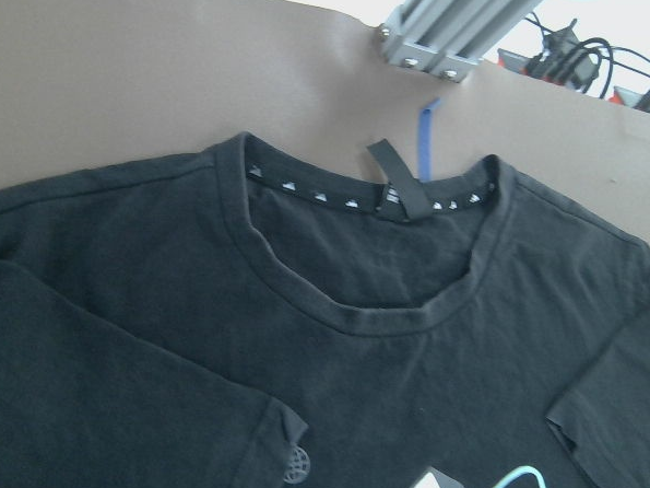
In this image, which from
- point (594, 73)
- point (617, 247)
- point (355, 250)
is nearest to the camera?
point (355, 250)

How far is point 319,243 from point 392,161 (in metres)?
0.075

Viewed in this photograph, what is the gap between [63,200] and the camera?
24.5 cm

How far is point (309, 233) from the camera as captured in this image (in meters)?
0.297

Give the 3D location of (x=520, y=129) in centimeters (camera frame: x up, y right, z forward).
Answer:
(8.8, 15.1, 39.6)

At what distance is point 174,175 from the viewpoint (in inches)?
10.68

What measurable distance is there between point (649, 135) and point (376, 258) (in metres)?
0.321

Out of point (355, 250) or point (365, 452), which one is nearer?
point (365, 452)

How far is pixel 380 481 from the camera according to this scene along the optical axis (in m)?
0.270

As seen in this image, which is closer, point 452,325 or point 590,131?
point 452,325

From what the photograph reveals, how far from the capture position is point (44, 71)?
0.869ft

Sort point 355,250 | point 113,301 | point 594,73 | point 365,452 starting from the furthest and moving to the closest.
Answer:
point 594,73 > point 355,250 > point 365,452 > point 113,301

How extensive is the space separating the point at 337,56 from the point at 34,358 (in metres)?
0.254

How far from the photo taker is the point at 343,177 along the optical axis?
1.046ft

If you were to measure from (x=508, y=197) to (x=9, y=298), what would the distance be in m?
0.310

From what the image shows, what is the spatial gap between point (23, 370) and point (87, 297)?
0.041 metres

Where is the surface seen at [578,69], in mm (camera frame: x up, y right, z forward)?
(181, 262, 532)

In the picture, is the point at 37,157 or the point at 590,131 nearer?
the point at 37,157

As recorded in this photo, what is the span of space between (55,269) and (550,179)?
1.128 ft

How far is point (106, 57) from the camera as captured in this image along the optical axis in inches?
11.05

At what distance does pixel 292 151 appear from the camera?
31.1cm

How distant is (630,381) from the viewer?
359mm

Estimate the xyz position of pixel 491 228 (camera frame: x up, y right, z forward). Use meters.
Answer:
(0.011, 0.115, 0.354)
